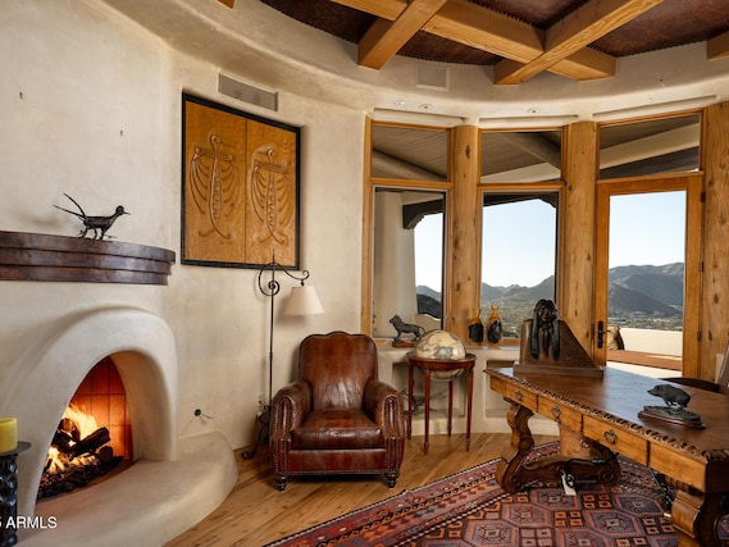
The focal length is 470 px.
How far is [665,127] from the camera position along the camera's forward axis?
445 centimetres

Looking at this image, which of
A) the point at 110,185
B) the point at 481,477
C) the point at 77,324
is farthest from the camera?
the point at 481,477

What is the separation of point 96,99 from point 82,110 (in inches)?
5.0

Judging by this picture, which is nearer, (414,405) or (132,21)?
(132,21)

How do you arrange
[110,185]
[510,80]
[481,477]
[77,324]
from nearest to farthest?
[77,324]
[110,185]
[481,477]
[510,80]

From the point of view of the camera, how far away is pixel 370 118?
4.64m

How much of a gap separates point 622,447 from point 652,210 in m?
3.12

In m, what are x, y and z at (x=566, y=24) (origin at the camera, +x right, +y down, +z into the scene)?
(1.53, -1.87, 3.53)

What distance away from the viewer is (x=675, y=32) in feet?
12.7

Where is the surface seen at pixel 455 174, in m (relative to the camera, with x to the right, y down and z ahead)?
(0.93, -1.01, 4.83)

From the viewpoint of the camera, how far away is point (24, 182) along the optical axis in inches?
95.0

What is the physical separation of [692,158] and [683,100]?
0.52 m

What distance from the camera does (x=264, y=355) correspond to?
4072 millimetres

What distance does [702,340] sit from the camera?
13.5 ft

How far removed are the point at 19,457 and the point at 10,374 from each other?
370mm

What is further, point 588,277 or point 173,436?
point 588,277

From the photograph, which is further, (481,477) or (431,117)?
(431,117)

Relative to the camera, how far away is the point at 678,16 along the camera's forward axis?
363 cm

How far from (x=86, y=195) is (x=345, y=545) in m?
2.39

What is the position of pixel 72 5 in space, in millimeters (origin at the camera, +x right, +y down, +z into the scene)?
(-1609, -1477, 2650)

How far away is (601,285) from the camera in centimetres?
458

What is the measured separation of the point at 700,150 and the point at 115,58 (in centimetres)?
472

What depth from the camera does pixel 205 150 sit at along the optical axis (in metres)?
3.68
